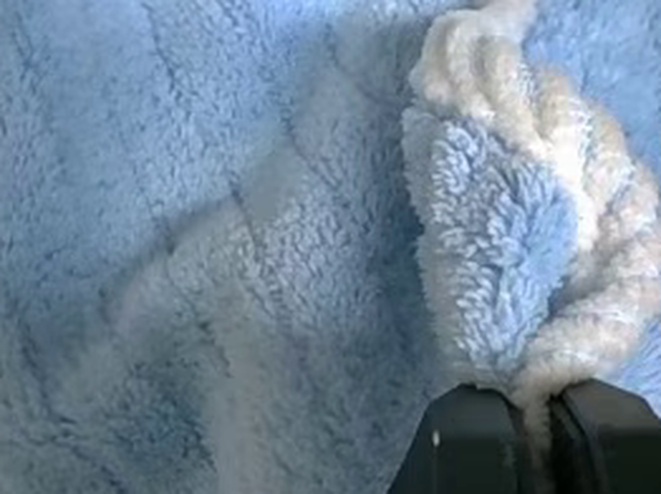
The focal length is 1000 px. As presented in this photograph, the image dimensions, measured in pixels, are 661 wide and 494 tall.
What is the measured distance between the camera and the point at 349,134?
12.5cm

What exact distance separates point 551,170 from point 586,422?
0.03 meters

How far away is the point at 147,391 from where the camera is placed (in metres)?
0.12

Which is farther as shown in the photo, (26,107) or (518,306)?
(26,107)

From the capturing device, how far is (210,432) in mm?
117

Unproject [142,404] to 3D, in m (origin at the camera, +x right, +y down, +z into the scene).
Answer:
(-0.022, 0.019, 0.120)

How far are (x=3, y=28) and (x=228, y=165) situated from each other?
0.128 ft

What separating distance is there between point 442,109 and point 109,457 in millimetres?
56

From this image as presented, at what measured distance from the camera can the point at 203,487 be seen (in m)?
0.12

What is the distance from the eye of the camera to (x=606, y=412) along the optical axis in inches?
3.10

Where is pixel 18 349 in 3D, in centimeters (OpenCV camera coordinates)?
(-3.8, 1.3, 12.6)

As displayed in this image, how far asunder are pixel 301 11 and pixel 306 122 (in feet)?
0.06

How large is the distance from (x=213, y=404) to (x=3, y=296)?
32 mm

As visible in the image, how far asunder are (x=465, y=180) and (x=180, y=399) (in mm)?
45

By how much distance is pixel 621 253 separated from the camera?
0.10 metres

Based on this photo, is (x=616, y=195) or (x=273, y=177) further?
(x=273, y=177)

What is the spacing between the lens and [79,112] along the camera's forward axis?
13.7 centimetres

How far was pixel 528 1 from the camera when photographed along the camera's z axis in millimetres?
134

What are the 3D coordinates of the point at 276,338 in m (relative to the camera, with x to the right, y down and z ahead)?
(-0.006, 0.011, 0.116)

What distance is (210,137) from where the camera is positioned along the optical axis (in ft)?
0.43

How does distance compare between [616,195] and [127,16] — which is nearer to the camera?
[616,195]
